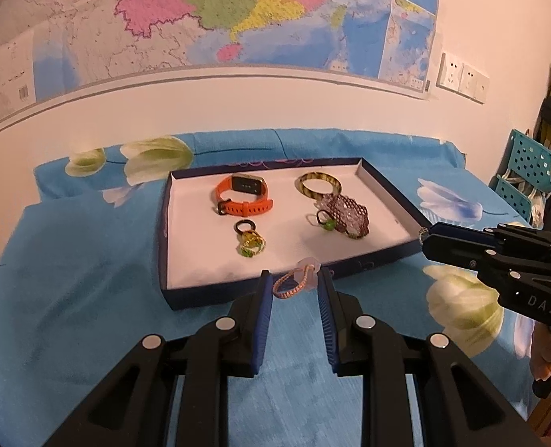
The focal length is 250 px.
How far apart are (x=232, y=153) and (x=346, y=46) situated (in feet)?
0.894

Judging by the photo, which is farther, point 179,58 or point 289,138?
point 289,138

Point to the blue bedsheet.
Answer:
(72, 276)

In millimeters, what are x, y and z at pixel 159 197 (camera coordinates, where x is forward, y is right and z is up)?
(298, -154, 33)

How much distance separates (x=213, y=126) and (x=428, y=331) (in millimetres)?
406

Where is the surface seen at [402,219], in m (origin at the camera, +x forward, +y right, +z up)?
(0.302, 0.172, 0.004)

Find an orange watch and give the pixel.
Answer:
(243, 196)

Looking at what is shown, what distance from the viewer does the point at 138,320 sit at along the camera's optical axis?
0.177 meters

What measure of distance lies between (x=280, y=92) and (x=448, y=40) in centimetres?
42.6

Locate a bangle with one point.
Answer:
(318,187)

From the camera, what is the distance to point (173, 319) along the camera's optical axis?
184 millimetres

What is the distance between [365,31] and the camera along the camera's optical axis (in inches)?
12.21

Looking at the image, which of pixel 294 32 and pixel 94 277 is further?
pixel 294 32

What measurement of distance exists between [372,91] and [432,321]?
1.344ft

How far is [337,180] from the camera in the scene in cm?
34.9

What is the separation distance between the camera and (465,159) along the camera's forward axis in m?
0.561

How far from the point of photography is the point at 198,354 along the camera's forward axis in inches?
2.63

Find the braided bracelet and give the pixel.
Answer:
[291, 282]

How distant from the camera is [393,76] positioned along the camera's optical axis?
0.380 metres

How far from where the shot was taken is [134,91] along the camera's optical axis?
29.4 cm
